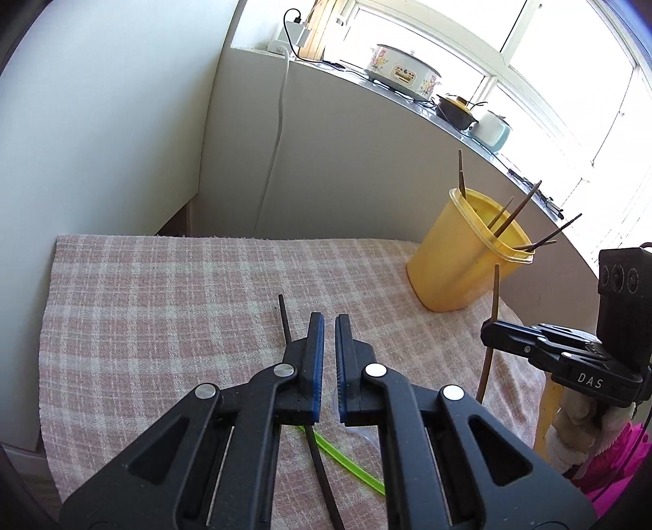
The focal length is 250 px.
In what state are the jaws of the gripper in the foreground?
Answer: Slightly open
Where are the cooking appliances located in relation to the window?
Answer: The cooking appliances are on the sill beside the window.
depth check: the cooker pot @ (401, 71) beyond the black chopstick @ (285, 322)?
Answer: Yes.
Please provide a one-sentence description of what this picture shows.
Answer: A black two-jawed gripper is positioned over a checked cloth on which sticks and a yellow container lie, with a second gripper at the right and kitchen appliances on a windowsill behind.
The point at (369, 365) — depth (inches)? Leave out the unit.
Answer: 3.1
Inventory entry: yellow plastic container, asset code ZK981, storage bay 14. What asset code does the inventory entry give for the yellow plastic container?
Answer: The asset code given is ZK981.
